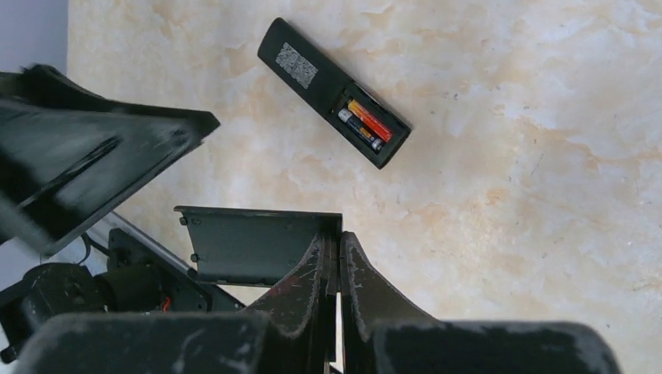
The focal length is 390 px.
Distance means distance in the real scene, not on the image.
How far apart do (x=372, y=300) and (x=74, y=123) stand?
0.524ft

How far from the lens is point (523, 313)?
0.259 meters

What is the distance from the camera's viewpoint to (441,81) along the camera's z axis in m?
0.267

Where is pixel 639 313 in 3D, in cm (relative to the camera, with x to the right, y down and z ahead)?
(18.6, 7.6, 22.2)

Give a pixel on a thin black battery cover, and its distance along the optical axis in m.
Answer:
[256, 245], 0.151 m

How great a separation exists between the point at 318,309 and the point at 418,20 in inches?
9.77

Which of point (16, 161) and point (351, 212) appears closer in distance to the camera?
point (16, 161)

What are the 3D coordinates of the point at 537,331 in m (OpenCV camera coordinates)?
(0.018, 0.012, 0.032)

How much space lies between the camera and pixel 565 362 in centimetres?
3.0

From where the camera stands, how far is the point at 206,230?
15.0 cm

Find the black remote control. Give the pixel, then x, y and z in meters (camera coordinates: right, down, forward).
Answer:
(332,90), at (0.001, -0.076, 0.300)

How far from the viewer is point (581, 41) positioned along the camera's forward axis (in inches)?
8.60

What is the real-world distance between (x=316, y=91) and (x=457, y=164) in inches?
4.89

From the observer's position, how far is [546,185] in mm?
240

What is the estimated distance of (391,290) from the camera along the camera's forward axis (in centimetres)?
8.9

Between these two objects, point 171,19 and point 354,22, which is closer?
point 354,22

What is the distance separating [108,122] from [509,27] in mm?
234

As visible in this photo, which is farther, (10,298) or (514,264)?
(10,298)

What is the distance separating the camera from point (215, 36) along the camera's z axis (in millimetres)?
381
